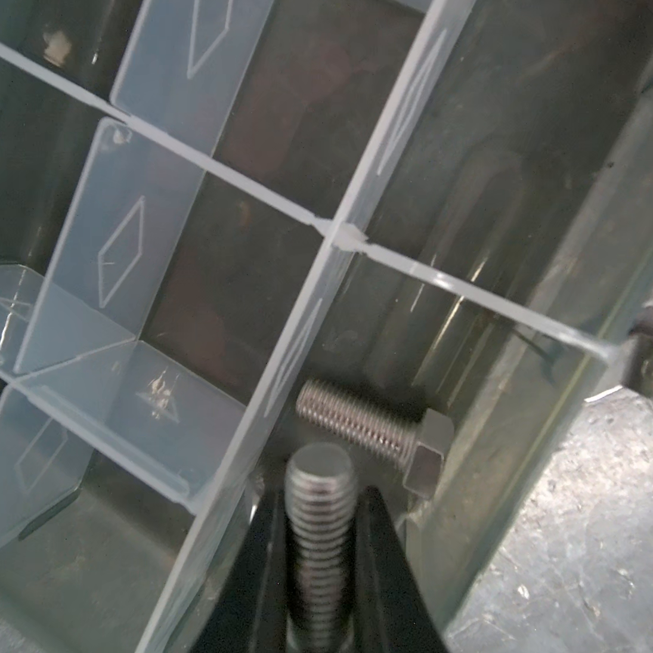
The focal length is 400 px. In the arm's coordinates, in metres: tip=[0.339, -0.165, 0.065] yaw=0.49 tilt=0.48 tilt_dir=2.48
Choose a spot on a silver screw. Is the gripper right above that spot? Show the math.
Silver screw: at (318, 536)
Where the gripper would land: (316, 517)
Gap right in the image ~ 0.003 m
Gap up in the image ~ 0.004 m
Image right, in the arm's axes = (cos(yaw), sin(yaw)) = (cos(0.49), sin(0.49)) = (0.882, 0.471)
Image up, in the arm's axes = (-sin(yaw), cos(yaw)) = (-0.471, 0.882)
Move = gap right * image right + gap up * image up = 0.003 * (0.882, 0.471) + 0.004 * (-0.471, 0.882) = (0.001, 0.005) m
Goal = tip + move = (0.339, -0.165) + (0.001, 0.005) = (0.340, -0.160) m
Length of the move = sqrt(0.001**2 + 0.005**2) = 0.005 m
Lined up (within 0.02 m)? 0.005 < 0.02, so yes
